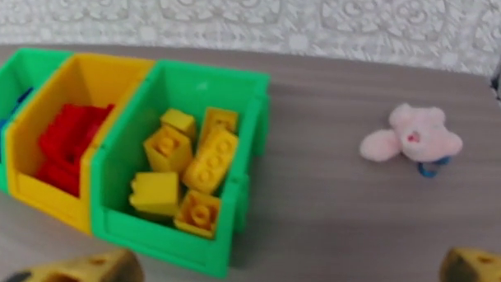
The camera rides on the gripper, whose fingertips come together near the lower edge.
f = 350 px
Measured against the claw, the pink plush toy @ [417, 134] lies right.
In camera coordinates, the pink plush toy @ [417, 134] has a depth of 13.0 in.
